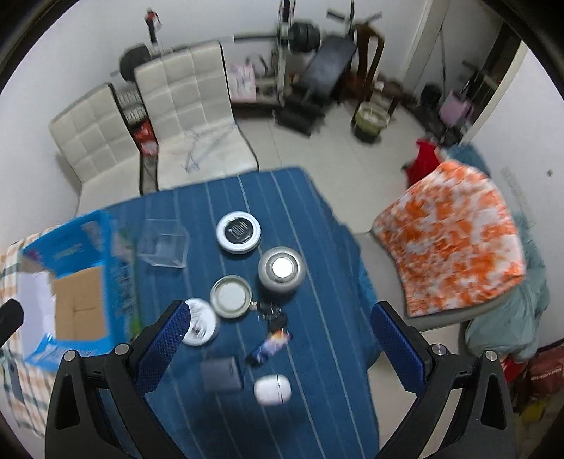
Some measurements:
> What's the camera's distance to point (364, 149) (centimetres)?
Approx. 146.9 centimetres
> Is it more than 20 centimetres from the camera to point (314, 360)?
Yes
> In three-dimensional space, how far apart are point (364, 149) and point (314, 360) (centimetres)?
Approx. 158.0 centimetres
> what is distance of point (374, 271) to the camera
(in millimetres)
Approx. 647 millimetres
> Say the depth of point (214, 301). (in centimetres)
Approx. 29.7 centimetres
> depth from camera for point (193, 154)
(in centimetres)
Approx. 81.1 centimetres
